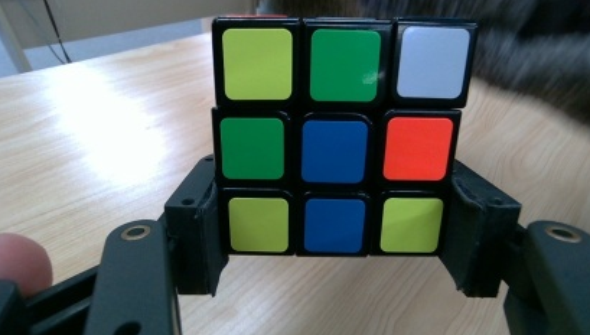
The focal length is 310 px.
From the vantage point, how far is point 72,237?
0.196 meters

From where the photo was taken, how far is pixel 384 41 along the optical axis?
2.78 inches

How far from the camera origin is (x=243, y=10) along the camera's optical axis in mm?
1781

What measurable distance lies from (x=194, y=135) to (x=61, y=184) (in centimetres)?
10.8

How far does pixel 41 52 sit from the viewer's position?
1.251 m

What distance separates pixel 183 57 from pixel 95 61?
0.357 feet

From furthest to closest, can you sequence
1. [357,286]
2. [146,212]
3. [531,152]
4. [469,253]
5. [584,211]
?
1. [531,152]
2. [584,211]
3. [146,212]
4. [357,286]
5. [469,253]

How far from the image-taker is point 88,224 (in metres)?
0.205

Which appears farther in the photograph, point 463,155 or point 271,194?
point 463,155

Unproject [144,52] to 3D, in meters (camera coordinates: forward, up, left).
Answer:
(0.429, 0.158, 0.207)

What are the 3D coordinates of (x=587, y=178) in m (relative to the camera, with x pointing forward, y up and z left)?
(0.272, -0.009, -0.255)

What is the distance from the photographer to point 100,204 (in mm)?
219

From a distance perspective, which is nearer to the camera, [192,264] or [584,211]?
[192,264]

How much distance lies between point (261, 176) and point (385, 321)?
132 millimetres

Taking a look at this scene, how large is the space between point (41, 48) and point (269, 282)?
1543 millimetres

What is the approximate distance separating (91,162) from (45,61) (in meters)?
1.409

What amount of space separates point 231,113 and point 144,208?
0.173m

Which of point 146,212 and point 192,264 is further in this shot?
point 146,212

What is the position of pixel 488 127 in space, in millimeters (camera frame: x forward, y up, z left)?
(327, 41, -202)

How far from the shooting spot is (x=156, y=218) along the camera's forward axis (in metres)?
0.212

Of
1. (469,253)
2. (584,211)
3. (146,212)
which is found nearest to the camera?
(469,253)

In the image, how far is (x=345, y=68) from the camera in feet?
0.238

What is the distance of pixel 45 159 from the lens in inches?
9.87
